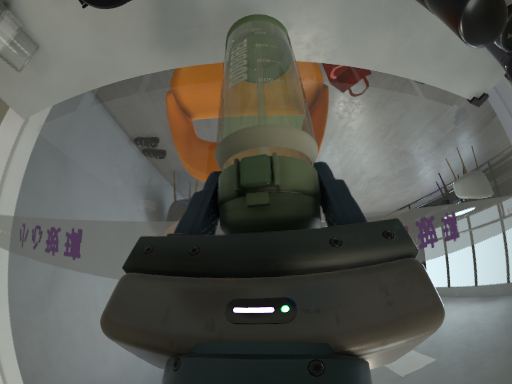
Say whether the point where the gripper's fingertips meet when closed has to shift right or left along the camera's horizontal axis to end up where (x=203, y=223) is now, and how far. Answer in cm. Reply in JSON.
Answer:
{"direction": "left", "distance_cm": 3.8}

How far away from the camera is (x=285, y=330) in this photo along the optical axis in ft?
0.146

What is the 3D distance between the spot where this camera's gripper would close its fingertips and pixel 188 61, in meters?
0.324

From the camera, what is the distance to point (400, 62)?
1.042 ft

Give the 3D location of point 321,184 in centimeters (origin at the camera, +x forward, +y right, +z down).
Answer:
(13.2, 4.2, -0.5)

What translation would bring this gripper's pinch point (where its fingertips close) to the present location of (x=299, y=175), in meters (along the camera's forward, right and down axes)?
(-0.046, 0.014, 0.002)

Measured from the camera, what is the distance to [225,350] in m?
0.038

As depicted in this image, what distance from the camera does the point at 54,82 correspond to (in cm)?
28.6

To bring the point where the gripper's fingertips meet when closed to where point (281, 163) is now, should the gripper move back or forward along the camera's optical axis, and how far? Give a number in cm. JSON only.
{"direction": "back", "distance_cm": 4.7}

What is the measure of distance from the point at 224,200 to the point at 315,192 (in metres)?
0.054

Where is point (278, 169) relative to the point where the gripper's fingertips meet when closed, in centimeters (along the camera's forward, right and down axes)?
(-5.3, 0.2, -0.1)

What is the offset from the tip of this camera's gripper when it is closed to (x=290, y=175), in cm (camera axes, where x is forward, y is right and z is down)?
(-4.8, 0.9, 0.2)

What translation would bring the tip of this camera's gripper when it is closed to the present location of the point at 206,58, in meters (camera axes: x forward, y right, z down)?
(0.174, -0.102, -0.238)

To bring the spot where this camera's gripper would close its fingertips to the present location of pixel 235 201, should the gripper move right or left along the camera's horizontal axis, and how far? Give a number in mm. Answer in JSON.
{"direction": "left", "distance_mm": 21}

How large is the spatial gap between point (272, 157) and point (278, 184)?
16mm

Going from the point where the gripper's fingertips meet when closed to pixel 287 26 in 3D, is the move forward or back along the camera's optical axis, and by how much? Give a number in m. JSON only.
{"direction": "forward", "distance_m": 0.116}

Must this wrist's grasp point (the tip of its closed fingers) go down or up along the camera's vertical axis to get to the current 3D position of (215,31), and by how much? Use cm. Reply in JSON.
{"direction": "up", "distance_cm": 25.8}

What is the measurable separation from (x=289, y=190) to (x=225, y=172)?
41 mm

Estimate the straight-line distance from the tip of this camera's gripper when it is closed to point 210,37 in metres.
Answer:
0.299

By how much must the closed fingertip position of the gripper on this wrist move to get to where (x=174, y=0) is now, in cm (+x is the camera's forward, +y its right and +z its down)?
(5.2, -13.4, -28.1)
